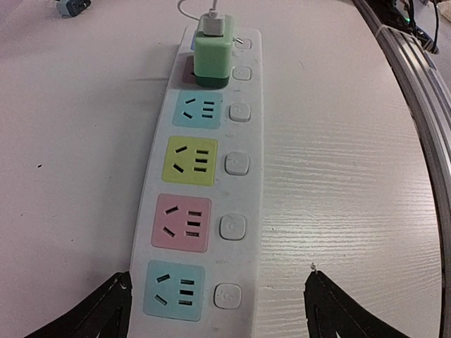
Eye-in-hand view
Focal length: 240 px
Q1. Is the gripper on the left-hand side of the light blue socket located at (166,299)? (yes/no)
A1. No.

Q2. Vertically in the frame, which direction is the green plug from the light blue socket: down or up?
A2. Up.

